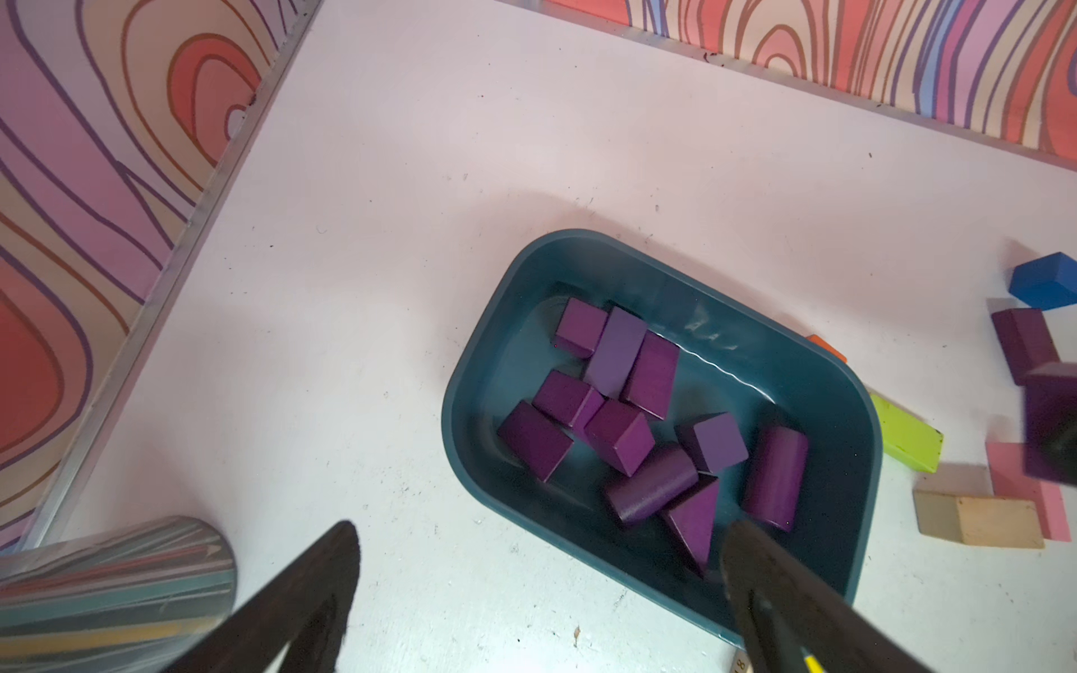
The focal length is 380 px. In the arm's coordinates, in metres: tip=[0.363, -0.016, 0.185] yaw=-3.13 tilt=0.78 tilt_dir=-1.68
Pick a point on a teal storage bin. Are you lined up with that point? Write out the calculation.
Teal storage bin: at (753, 370)
Going straight down, the gripper lands at: (515, 495)
Gap right in the image ~ 0.175 m
Gap up in the image ~ 0.075 m
Image right, in the arm's axes = (cos(yaw), sin(yaw)) = (cos(-3.13), sin(-3.13)) = (-1.000, -0.012)
Image up, in the arm's axes = (-sin(yaw), cos(yaw)) = (0.012, -1.000)
Move = gap right * image right + gap up * image up = 0.175 * (-1.000, -0.012) + 0.075 * (0.012, -1.000) = (-0.174, -0.077) m
New position = tip + move = (0.363, -0.016) + (-0.174, -0.077) = (0.189, -0.093) m
Length of the move = sqrt((-0.174)**2 + (-0.077)**2) = 0.190 m
Lined up (within 0.02 m)? 0.190 >= 0.02, so no
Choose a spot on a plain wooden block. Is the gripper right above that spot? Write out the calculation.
Plain wooden block: at (970, 520)
Going straight down, the gripper lands at: (515, 495)
Gap right in the image ~ 0.306 m
Gap up in the image ~ -0.021 m
Image right, in the arm's axes = (cos(yaw), sin(yaw)) = (cos(-3.13), sin(-3.13)) = (-1.000, -0.012)
Image up, in the arm's axes = (-sin(yaw), cos(yaw)) = (0.012, -1.000)
Move = gap right * image right + gap up * image up = 0.306 * (-1.000, -0.012) + (-0.021) * (0.012, -1.000) = (-0.306, 0.017) m
New position = tip + move = (0.363, -0.016) + (-0.306, 0.017) = (0.057, 0.001) m
Length of the move = sqrt((-0.306)**2 + 0.017**2) = 0.306 m
Lined up (within 0.02 m)? 0.306 >= 0.02, so no
